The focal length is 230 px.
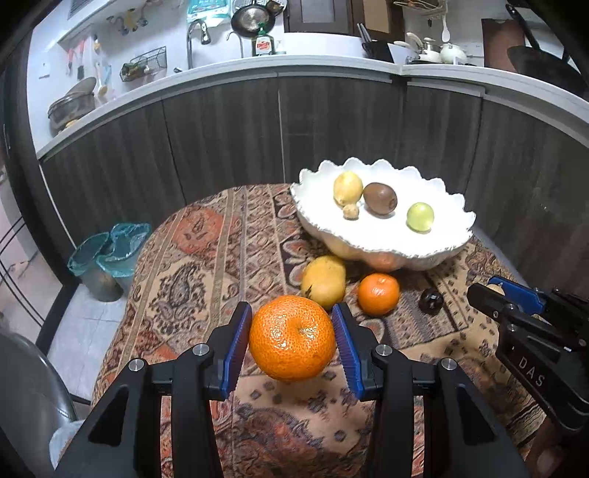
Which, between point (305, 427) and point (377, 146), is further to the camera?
point (377, 146)

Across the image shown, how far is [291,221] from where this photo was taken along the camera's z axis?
0.368 m

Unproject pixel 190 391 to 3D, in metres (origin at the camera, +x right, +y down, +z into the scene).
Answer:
(-0.030, 0.042, 0.052)

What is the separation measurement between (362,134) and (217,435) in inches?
34.02

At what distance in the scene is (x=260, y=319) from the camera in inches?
4.17

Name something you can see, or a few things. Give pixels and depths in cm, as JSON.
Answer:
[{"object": "brown kiwi", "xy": [380, 198], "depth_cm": 33.5}, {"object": "tiny tan nut-like fruit", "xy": [351, 211], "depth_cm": 34.3}, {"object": "green round fruit", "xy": [420, 217], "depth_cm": 30.6}, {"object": "yellow oval fruit", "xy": [347, 188], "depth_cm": 35.8}, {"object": "patterned orange-brown tablecloth", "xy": [206, 257], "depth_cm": 30.5}]

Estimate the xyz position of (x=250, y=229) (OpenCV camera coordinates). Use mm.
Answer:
(-64, -31, 352)

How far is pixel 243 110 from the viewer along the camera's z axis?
625mm

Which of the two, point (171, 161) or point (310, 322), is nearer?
point (310, 322)

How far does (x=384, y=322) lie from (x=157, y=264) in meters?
0.312

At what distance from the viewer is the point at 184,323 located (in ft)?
0.725

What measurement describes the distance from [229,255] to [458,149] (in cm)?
59.4

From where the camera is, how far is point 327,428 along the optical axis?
0.139m

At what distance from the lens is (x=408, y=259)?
0.209 m

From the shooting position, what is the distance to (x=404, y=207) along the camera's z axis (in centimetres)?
37.0

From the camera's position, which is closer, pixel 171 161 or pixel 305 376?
pixel 305 376

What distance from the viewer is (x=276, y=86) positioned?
0.581 meters

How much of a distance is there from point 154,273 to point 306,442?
282mm
